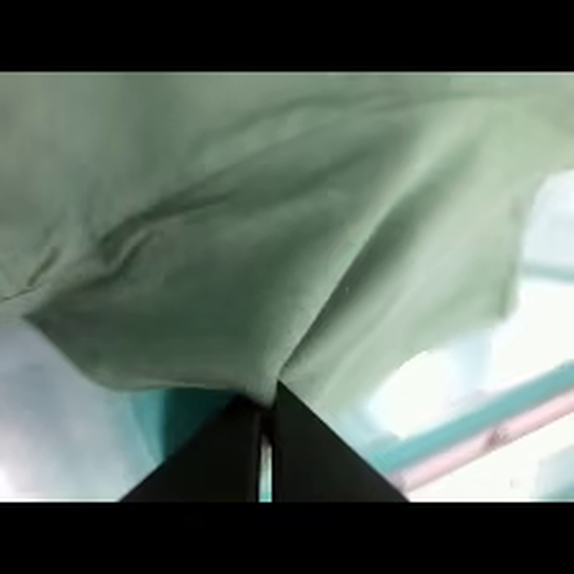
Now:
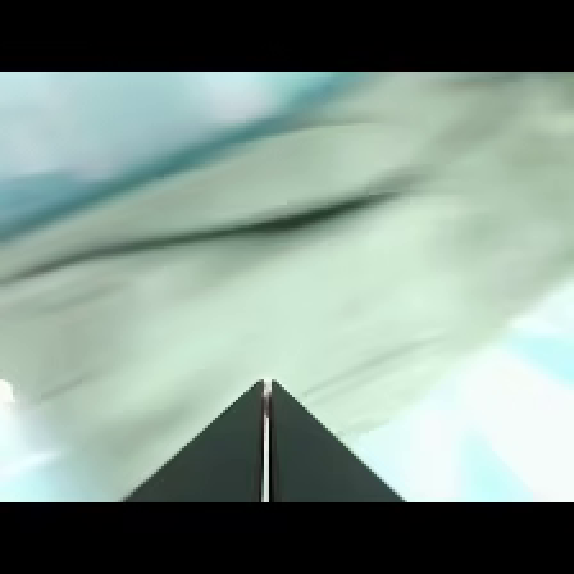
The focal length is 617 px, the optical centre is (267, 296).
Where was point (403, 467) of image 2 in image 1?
out of view
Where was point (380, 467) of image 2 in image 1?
out of view
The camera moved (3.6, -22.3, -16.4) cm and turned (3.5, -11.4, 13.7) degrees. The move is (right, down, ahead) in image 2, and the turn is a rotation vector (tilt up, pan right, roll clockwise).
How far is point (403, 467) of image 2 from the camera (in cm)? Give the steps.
Match in image 1: out of view, so can't triangulate
Estimated depth ≈ 36.5 cm
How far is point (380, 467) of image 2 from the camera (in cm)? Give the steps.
Match in image 1: out of view, so can't triangulate
Estimated depth ≈ 36.0 cm
